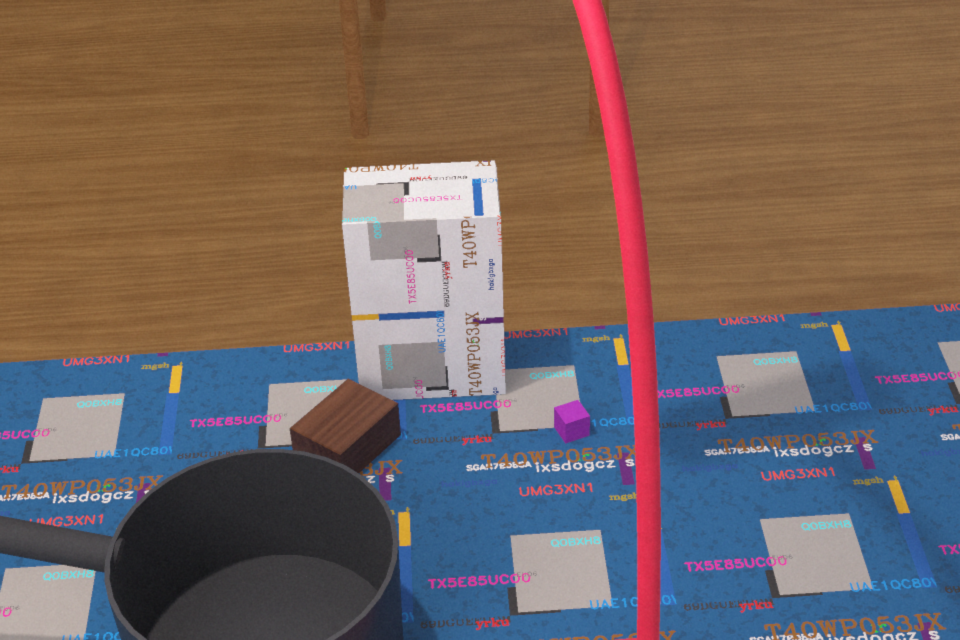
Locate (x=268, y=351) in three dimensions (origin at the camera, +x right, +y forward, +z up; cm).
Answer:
(-16.0, 121.8, -2.4)

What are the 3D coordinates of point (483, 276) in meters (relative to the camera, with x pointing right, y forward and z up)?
(0.002, 1.102, 0.030)

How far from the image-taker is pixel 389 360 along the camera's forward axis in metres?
1.147

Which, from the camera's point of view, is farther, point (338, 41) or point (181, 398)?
point (338, 41)

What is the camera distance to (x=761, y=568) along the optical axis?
103.7 centimetres

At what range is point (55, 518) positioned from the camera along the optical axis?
1091 millimetres

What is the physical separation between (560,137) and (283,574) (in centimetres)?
160.7

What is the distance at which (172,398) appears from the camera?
46.49 inches

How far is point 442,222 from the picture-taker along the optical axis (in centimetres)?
107.2

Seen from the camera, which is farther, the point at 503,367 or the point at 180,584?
the point at 503,367

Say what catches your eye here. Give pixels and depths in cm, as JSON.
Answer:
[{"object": "box", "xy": [426, 278], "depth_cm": 110.1}]

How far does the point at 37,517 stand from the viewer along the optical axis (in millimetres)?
1092

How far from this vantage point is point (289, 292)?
2.275 metres

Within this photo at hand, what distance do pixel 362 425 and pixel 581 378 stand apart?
0.177m

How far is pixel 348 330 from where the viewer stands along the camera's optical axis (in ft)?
7.238

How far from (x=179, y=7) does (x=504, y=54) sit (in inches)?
24.47

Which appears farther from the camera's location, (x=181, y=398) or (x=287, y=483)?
(x=181, y=398)

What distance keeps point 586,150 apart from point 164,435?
1475 mm
